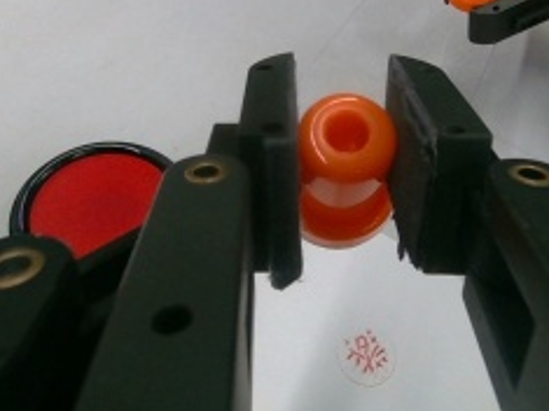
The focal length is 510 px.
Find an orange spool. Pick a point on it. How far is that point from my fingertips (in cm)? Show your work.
Where the fingertips would meet: at (328, 125), depth: about 10.8 cm
Orange spool: at (344, 127), depth: about 9.8 cm
Forward = object depth - fingertip depth = 9.8 - 10.8 = -1.0 cm
Right of the fingertips: about 0.3 cm
Down from the fingertips: about 0.1 cm
Distance = sqrt(forward^2 + right^2 + down^2) = sqrt((-1.0)^2 + 0.3^2 + 0.1^2) = 1.0 cm
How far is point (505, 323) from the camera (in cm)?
7.1
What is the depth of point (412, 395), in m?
0.19
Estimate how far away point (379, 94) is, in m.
0.29
